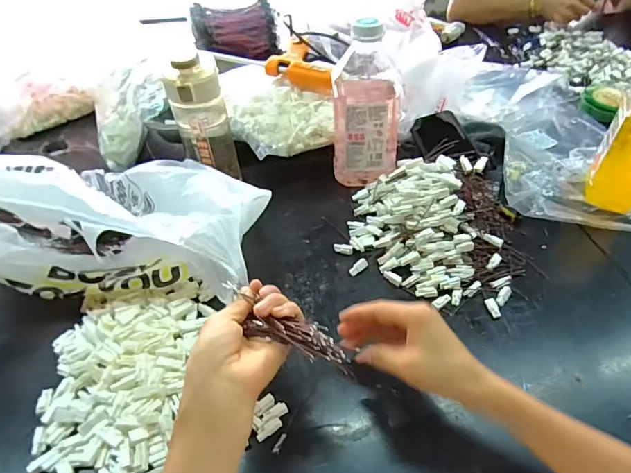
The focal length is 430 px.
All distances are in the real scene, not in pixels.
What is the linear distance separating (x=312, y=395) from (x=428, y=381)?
0.135 meters

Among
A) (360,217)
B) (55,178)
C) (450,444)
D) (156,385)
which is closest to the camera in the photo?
(450,444)

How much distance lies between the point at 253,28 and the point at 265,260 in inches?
21.51

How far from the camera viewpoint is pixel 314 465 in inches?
14.81

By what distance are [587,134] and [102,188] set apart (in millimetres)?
806

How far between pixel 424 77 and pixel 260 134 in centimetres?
32.6

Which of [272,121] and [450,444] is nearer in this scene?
[450,444]

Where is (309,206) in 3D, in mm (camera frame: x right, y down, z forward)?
(-6, -44, 651)

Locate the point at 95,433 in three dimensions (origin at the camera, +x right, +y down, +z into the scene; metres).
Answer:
(-0.200, 0.182, 0.401)

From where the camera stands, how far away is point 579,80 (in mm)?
905

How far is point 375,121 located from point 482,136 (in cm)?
21.2

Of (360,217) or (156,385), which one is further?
(360,217)

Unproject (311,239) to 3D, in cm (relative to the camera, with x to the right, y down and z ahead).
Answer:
(-0.3, 0.6, 59.6)

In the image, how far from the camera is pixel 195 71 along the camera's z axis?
561mm

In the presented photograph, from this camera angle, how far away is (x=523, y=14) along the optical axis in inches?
46.53

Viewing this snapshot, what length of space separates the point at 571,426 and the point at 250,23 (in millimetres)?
885

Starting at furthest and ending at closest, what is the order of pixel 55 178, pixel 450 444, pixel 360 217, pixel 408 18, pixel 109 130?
pixel 408 18 → pixel 109 130 → pixel 360 217 → pixel 55 178 → pixel 450 444

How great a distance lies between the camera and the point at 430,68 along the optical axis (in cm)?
75.3

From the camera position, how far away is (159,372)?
17.12 inches

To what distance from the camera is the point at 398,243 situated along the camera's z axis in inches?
21.01

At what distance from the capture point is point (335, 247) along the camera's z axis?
22.36 inches

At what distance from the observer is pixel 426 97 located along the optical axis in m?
0.775

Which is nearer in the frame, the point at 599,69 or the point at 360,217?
the point at 360,217
